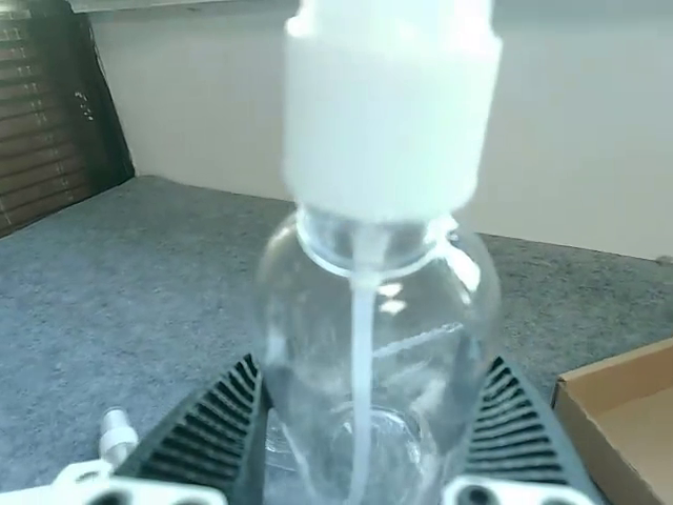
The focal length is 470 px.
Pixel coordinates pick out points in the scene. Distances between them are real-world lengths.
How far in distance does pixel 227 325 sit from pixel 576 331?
0.292m

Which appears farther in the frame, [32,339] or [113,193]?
[113,193]

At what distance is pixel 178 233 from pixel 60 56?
32.6cm

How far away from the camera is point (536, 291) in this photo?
42.0cm

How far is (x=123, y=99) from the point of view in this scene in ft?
2.360

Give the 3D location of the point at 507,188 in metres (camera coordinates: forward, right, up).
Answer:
(0.483, 0.160, 0.065)

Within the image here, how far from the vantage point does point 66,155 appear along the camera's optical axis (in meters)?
0.711

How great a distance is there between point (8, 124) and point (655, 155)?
769mm

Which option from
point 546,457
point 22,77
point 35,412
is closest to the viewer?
point 546,457

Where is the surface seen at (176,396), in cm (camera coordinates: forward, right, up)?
(35.7, -13.0, -10.7)

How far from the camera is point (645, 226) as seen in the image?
43.5 cm

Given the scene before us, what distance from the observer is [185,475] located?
8.1 cm

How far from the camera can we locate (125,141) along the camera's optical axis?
2.512 feet

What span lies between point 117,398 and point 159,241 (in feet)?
0.871

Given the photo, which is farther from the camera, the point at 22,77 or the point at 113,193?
the point at 113,193

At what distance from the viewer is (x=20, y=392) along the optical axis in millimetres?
376

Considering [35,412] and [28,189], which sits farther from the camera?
[28,189]

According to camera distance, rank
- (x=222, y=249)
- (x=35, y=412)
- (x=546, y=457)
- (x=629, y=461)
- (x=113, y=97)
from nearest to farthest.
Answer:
(x=546, y=457)
(x=629, y=461)
(x=35, y=412)
(x=222, y=249)
(x=113, y=97)

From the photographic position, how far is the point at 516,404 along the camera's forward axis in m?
0.097

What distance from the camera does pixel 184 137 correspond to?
0.692m

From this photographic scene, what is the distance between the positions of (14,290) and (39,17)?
0.384 meters

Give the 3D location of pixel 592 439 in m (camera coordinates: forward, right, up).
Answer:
(0.259, 0.132, -0.101)

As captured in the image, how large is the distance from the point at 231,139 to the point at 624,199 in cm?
47.3
